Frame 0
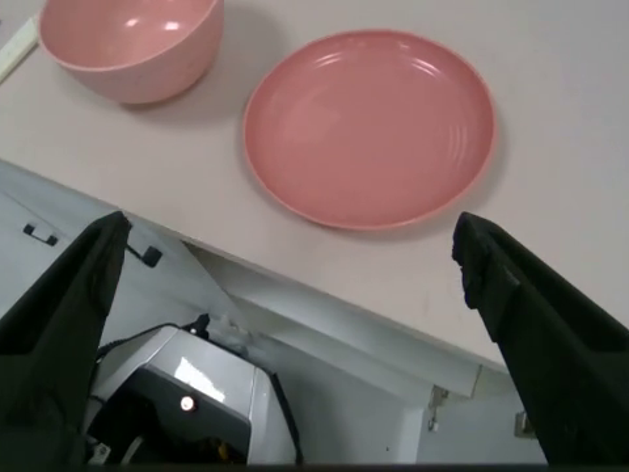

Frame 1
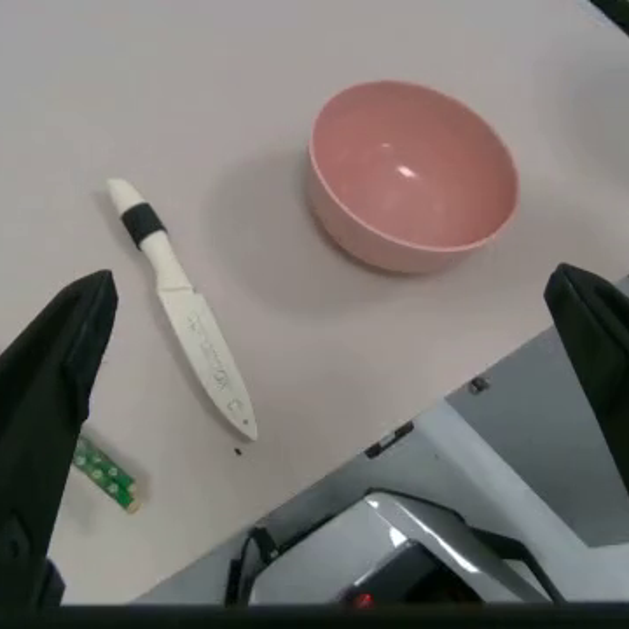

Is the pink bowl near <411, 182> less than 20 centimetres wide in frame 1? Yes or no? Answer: yes
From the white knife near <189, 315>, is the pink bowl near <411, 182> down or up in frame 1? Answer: up
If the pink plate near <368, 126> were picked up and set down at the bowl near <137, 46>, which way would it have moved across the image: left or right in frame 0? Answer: left
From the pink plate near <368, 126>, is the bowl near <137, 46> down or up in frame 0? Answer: up
